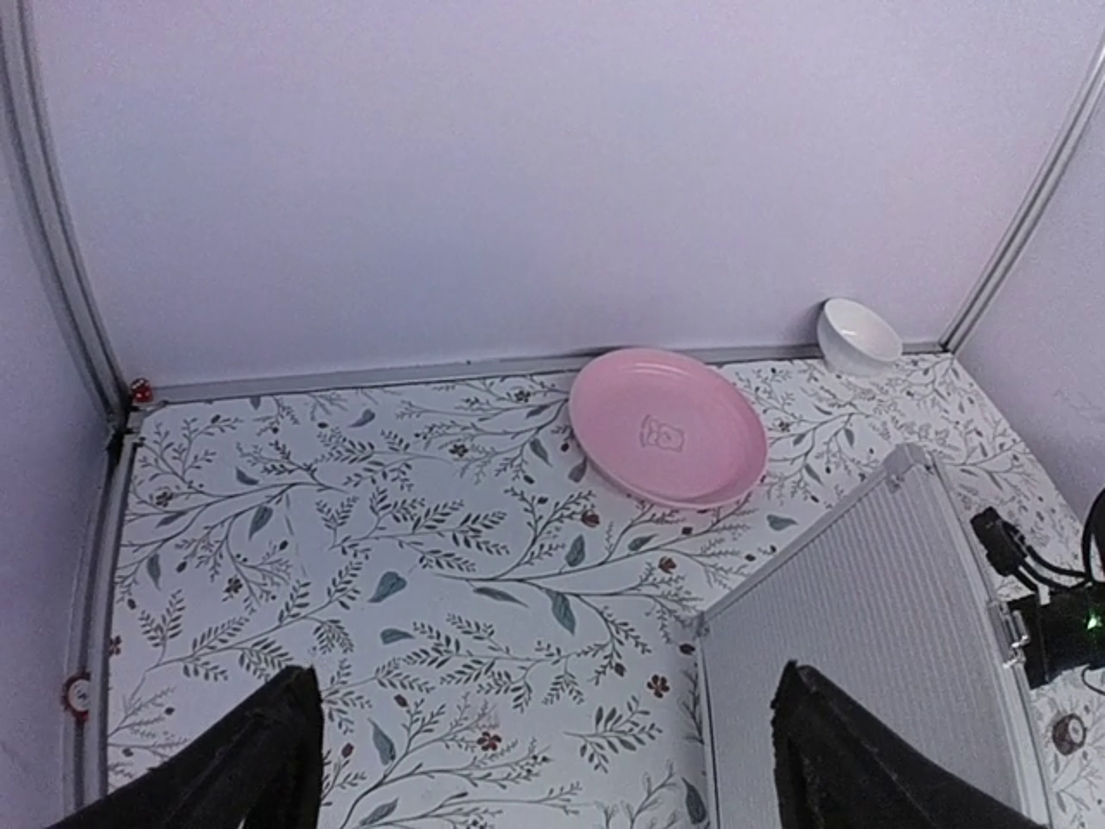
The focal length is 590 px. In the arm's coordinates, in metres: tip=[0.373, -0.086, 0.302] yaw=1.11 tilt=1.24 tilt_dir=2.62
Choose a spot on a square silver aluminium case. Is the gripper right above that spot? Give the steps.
Square silver aluminium case: pixel (881, 600)
Spot straight below the gripper: (461, 825)
Gap right in the picture ≈ 0.177 m
Gap up in the picture ≈ 0.075 m
Picture right, in the arm's axes = (cos(yaw), sin(yaw)) = (cos(1.11), sin(1.11)) = (0.445, 0.896)
Picture up, in the arm's axes = (-sin(yaw), cos(yaw)) = (-0.896, 0.445)
Move = gap right · picture right + gap up · picture up = 0.177 · (0.445, 0.896) + 0.075 · (-0.896, 0.445) = (0.012, 0.192) m
Target = tip + move = (0.373, -0.086) + (0.012, 0.192) = (0.385, 0.106) m
Length of the move = √(0.012² + 0.192²) = 0.192 m
Lined up (within 0.02 m)? 0.192 ≥ 0.02, so no
